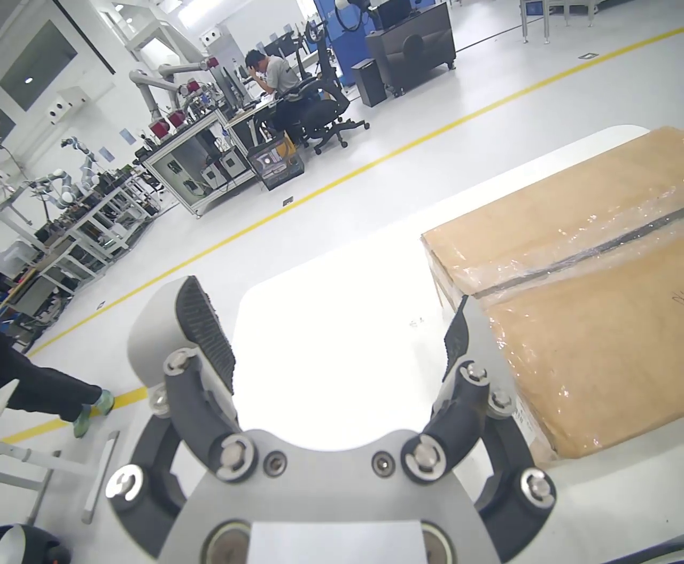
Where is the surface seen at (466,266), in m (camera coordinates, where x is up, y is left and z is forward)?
(0.018, -0.134, 0.253)

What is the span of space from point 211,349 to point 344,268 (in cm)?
49.7

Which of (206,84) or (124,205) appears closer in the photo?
(206,84)

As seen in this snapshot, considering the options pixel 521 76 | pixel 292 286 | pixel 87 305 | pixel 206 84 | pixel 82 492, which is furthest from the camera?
pixel 87 305

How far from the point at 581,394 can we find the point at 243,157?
345.1 centimetres

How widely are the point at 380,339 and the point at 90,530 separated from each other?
1.803 m

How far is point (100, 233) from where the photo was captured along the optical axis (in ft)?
12.867

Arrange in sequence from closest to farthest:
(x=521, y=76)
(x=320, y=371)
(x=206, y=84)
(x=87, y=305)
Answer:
(x=320, y=371) → (x=521, y=76) → (x=206, y=84) → (x=87, y=305)

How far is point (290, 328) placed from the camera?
539mm

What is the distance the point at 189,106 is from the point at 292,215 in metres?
2.333

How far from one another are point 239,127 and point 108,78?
12.825 feet

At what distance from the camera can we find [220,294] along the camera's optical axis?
76.06 inches

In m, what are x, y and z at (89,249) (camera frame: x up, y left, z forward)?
(0.558, 3.842, 3.815)

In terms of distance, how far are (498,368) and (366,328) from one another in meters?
0.375

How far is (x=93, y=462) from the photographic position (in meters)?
1.369

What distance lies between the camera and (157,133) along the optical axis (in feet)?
9.763

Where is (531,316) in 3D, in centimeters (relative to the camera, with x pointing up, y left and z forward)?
(-2.6, -15.9, 19.9)

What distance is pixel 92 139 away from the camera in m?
4.299

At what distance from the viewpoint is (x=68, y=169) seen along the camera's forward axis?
3.919 m

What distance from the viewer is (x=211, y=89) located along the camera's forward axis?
8.669 feet

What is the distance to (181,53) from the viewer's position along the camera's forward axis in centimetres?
402.3

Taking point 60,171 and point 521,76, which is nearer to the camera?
point 521,76

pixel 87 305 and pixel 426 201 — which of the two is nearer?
pixel 426 201
